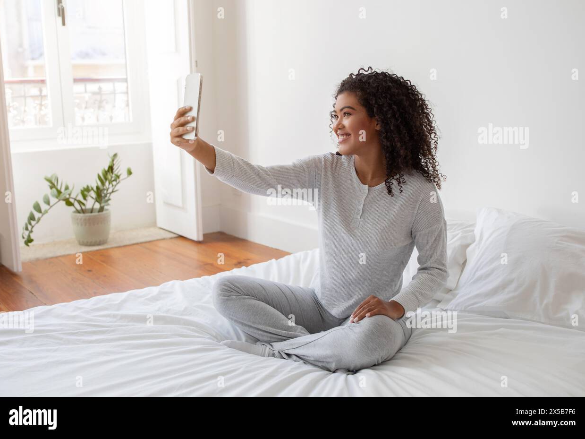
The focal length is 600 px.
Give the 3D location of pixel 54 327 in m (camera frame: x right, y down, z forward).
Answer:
(-0.69, 0.31, 1.74)

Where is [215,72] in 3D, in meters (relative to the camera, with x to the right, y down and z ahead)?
(-0.53, -1.00, 4.10)

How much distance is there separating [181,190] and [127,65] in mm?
1159

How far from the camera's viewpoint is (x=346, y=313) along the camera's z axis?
1.79 metres

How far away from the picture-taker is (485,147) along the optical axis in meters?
2.51

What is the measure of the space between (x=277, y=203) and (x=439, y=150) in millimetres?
1329

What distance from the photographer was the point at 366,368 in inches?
60.6

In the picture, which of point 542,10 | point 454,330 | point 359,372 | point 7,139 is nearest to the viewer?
point 359,372

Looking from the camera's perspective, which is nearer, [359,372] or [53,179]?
[359,372]

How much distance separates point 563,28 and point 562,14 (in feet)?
0.16

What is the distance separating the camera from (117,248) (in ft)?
12.6

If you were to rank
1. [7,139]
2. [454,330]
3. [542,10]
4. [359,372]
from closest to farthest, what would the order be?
[359,372] → [454,330] → [542,10] → [7,139]

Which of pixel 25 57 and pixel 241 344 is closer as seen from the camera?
pixel 241 344

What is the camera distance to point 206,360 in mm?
1529

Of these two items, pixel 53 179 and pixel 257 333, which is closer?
pixel 257 333

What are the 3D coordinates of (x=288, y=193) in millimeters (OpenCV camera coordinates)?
(-13, -80, 1880)

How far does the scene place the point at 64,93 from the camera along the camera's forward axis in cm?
417

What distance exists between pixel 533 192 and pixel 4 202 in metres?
2.64

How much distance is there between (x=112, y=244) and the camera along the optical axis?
3.95 metres

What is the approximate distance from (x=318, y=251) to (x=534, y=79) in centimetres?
108

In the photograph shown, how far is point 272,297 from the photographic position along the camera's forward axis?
1.83 m

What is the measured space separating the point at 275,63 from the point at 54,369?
8.50ft

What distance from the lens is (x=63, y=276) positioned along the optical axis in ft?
10.8
